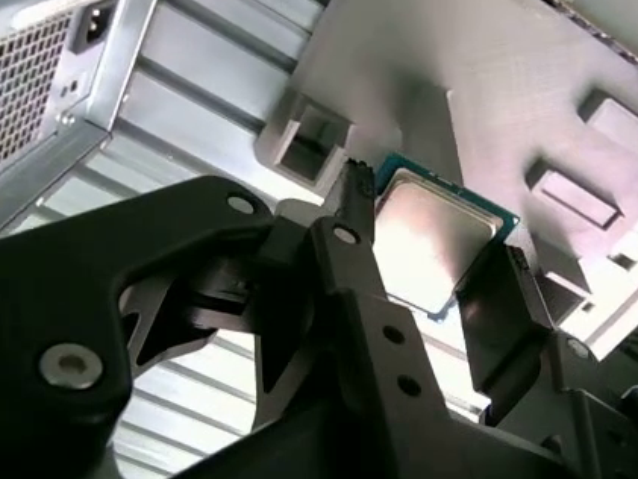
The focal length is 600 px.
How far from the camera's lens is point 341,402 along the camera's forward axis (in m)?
0.080

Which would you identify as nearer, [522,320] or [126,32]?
[522,320]

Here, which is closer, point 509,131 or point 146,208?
point 146,208

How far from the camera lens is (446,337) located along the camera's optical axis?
41.0 centimetres

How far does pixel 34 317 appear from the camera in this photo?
72 mm

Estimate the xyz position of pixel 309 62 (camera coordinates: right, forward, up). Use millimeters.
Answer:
(-4, 322, 92)

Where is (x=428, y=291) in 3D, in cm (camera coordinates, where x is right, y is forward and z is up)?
(3.0, 16.2, -1.4)

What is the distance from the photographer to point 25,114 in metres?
0.267

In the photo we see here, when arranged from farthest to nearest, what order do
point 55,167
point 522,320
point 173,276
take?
point 55,167 → point 522,320 → point 173,276

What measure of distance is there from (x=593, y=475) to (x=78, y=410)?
0.065m

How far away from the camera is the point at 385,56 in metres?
0.315

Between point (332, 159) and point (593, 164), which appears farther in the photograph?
point (593, 164)

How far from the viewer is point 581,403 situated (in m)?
0.092

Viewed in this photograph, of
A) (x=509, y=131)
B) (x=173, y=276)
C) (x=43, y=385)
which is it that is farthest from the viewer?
(x=509, y=131)

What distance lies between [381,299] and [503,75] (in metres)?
0.254

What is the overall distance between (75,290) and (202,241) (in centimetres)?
2.4

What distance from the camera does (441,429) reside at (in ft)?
0.240

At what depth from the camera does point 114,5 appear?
30.1cm

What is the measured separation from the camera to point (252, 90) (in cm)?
33.9

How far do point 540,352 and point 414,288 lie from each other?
0.048 meters

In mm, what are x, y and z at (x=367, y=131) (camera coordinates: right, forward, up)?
(28, 336, 60)

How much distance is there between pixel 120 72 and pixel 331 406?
0.969 feet

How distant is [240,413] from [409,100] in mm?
278
